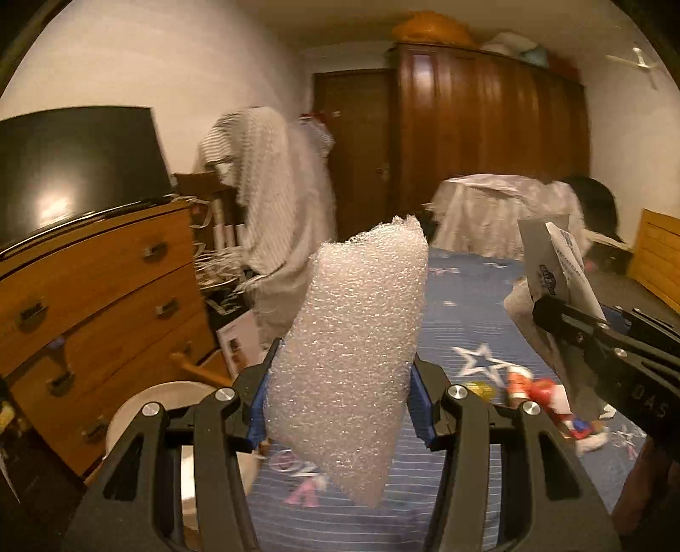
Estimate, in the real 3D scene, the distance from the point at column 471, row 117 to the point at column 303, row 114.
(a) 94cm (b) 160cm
b
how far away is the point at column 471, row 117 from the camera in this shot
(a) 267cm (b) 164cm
b
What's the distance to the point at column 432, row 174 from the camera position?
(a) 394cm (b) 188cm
b
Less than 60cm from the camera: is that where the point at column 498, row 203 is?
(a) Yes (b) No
b
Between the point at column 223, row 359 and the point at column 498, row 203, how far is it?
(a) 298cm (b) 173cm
b
